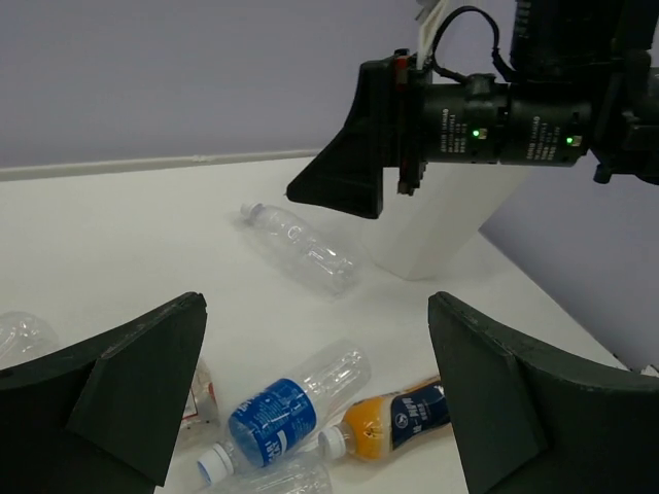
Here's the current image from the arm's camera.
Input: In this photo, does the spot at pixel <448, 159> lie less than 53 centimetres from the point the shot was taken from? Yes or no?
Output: Yes
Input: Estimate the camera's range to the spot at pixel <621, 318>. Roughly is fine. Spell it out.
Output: Seventy-five centimetres
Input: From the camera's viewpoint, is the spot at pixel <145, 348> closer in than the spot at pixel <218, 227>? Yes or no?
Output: Yes
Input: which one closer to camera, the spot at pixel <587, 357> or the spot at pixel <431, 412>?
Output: The spot at pixel <431, 412>
